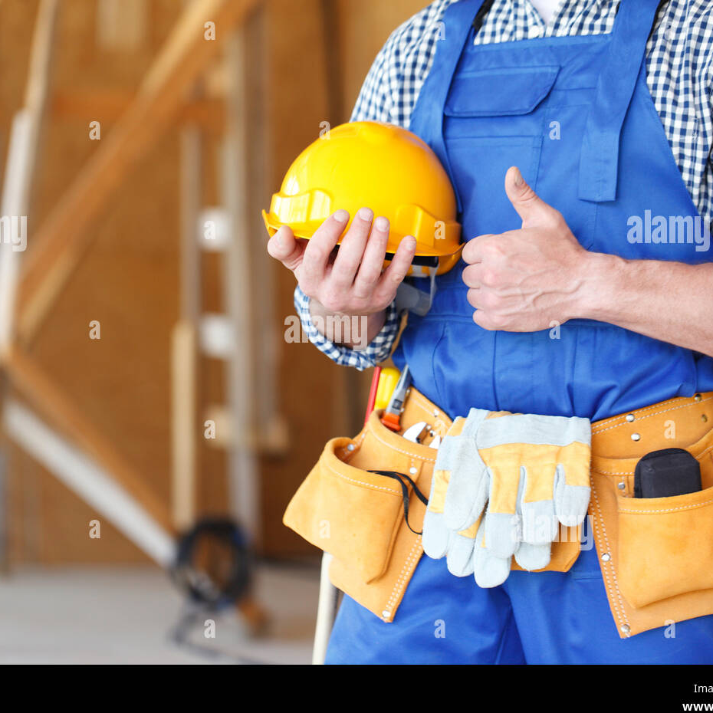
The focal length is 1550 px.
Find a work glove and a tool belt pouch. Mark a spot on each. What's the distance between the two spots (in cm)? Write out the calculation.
Work glove: pixel (506, 491), depth: about 171.6 cm
Tool belt pouch: pixel (691, 537), depth: about 167.3 cm
Gap in the image plane: about 19.9 cm
Depth gap = 171.6 - 167.3 = 4.3 cm
Total distance = sqrt(gap in the image plane^2 + depth gap^2) = sqrt(19.9^2 + 4.3^2) = 20.4 cm
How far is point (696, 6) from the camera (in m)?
1.715
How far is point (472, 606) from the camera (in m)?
1.762
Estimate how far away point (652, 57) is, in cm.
172.1
